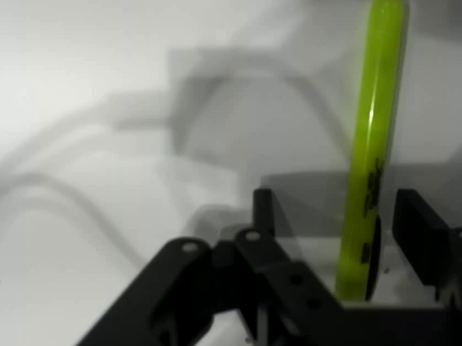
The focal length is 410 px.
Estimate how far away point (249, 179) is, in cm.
16.1
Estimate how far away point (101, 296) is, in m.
0.176
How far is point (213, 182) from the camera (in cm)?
16.2
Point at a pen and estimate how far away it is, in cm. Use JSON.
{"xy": [375, 118], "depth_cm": 14.7}
